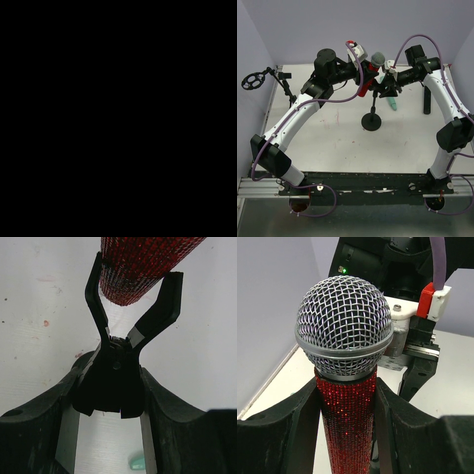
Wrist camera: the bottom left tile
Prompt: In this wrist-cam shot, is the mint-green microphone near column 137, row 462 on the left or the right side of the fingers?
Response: Right, no doubt.

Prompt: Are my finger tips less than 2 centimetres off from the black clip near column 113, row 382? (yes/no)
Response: No.

